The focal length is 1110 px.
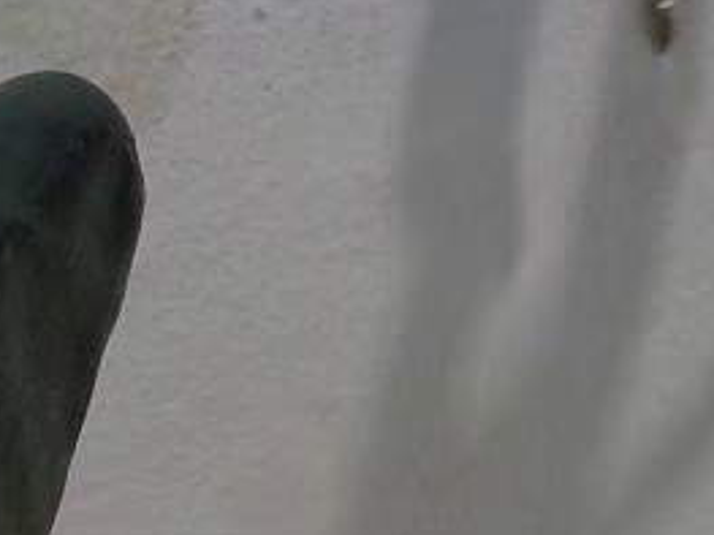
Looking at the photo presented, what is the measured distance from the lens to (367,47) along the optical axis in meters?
0.22

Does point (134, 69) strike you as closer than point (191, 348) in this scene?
Yes

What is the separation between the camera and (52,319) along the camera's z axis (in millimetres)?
82

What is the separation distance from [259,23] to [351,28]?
0.02 meters

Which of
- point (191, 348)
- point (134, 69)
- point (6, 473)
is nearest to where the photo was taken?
point (6, 473)

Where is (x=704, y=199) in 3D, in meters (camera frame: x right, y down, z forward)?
(0.083, -0.016, 0.260)

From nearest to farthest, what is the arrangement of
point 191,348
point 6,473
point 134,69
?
point 6,473 < point 134,69 < point 191,348

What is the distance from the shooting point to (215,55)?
21.6 centimetres

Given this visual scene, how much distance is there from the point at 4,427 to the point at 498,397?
0.21 metres

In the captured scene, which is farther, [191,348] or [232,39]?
[191,348]

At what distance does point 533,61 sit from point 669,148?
0.04 m

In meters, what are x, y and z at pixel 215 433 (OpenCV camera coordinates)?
(-0.033, 0.038, 0.266)

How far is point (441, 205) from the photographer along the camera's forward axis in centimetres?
24.7

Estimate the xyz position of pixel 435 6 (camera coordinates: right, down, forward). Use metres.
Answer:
(0.016, -0.053, 0.221)

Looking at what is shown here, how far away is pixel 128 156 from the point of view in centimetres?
10.0

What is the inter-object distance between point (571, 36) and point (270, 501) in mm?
135

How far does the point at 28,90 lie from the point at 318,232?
0.490 ft

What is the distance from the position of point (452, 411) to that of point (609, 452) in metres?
0.05

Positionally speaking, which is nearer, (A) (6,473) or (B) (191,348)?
(A) (6,473)

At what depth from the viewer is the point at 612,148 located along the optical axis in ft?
0.81

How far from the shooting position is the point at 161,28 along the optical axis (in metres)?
0.21

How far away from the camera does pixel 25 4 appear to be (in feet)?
0.66

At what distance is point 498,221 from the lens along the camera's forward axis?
9.93 inches
